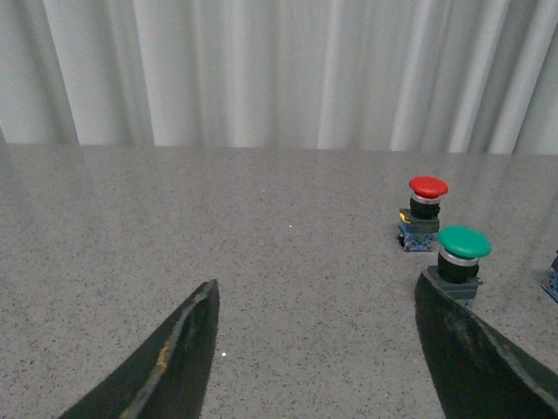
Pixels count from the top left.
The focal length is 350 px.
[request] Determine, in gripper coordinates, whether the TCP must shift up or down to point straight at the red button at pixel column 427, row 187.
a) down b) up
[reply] a) down
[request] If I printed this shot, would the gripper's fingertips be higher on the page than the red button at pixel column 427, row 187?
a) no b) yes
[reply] a) no
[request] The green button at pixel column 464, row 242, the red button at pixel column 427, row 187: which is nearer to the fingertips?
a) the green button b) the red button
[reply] a) the green button
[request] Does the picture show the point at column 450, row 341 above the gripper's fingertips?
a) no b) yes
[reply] a) no
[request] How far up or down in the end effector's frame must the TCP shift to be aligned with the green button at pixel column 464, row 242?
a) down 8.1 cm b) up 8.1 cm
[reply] a) down 8.1 cm
